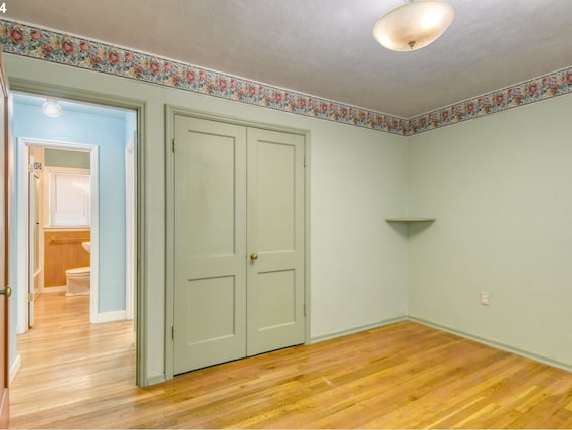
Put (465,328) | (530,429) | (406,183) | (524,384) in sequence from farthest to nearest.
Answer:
(406,183) > (465,328) > (524,384) > (530,429)

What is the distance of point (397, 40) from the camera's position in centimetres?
171

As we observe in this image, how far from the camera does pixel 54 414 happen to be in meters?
2.09

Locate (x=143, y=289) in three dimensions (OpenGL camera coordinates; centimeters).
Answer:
(-108, -56, -249)

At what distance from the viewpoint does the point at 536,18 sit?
2.04 metres

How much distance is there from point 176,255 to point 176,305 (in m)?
0.40

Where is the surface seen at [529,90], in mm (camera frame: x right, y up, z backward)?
(2182, 1119, -2999)

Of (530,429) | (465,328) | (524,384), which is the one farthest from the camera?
(465,328)

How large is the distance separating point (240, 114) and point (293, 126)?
559 mm

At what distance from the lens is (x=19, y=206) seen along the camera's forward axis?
3510 mm

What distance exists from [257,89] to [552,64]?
2424 mm

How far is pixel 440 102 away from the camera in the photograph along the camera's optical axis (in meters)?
3.54

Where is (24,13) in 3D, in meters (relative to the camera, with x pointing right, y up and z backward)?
(-1.58, 1.21, -1.98)

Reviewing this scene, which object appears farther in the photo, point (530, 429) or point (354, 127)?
point (354, 127)

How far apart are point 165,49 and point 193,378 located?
2.50m

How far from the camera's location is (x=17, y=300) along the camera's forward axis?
3390 millimetres

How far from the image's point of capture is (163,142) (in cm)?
256

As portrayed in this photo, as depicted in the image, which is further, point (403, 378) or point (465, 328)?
point (465, 328)

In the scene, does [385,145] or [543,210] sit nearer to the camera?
[543,210]

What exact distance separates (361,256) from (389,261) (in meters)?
0.48

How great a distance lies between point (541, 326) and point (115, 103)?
13.0 feet

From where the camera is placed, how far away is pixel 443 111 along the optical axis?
3.72m

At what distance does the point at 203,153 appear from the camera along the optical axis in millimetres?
2764
